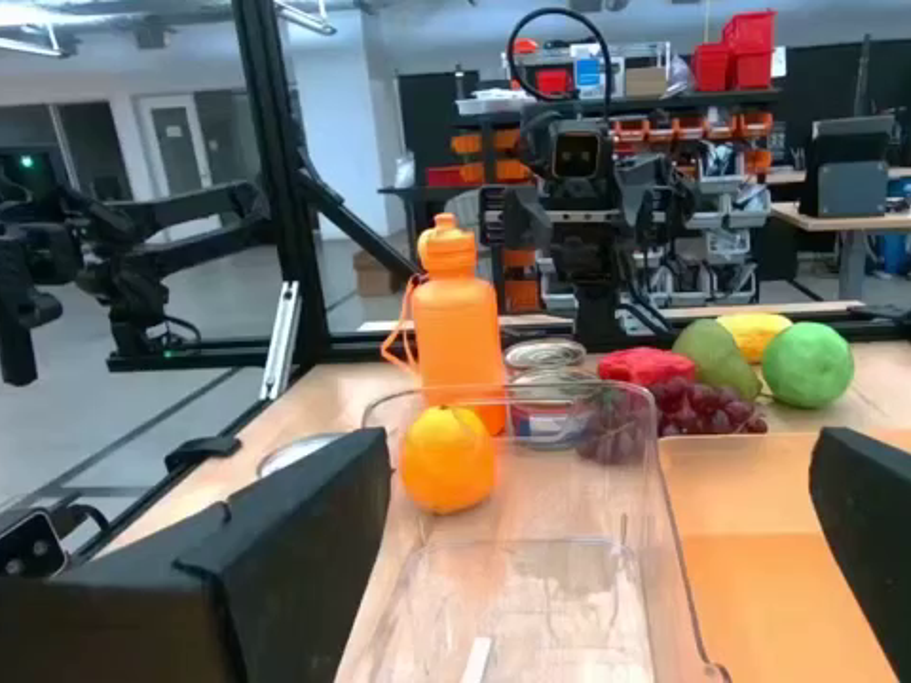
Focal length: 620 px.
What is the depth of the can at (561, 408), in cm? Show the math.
Actual size ≈ 7.1 cm
Endpoints: (511, 408), (594, 408)
Size in pixels = 594 − 511 = 83 px
Depth = focal length × actual size / size in pixels = 620 × 7.1 / 83 = 53.0 cm
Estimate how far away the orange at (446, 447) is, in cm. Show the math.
Actual size ≈ 7.4 cm
Endpoints: (446, 406), (446, 513)
Size in pixels = 513 − 406 = 107 px
Depth = focal length × actual size / size in pixels = 620 × 7.4 / 107 = 42.9 cm
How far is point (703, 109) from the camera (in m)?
2.139
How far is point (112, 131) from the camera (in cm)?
463.6
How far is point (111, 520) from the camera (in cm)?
45.9
